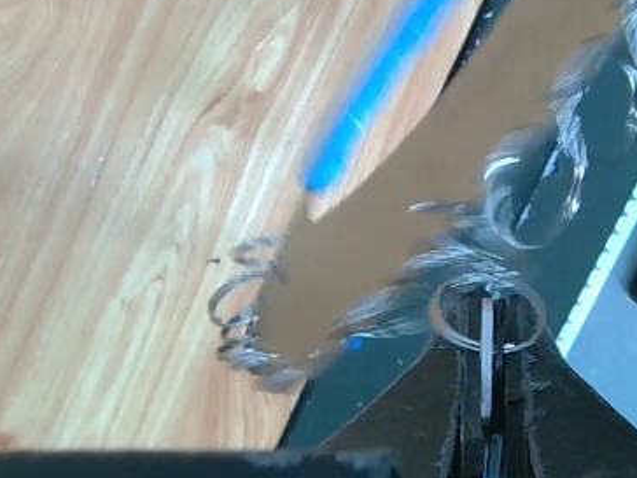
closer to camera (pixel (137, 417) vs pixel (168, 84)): Pixel (168, 84).
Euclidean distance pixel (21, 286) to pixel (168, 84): 10.1 centimeters.
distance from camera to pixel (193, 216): 34.1 centimeters.
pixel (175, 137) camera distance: 32.8 centimeters.
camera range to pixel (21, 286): 33.9 centimeters.
